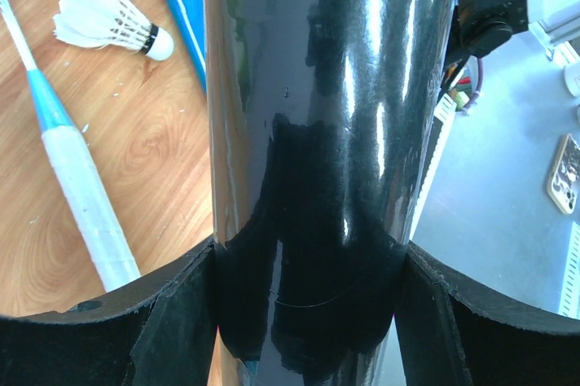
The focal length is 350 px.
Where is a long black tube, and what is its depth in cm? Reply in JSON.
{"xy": [326, 65], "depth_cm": 7.5}
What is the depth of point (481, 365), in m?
0.065
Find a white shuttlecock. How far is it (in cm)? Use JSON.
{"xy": [98, 24], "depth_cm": 26.0}
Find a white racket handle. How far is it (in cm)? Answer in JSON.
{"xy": [71, 160], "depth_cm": 25.0}
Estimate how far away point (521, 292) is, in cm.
52.4
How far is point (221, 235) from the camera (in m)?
0.106
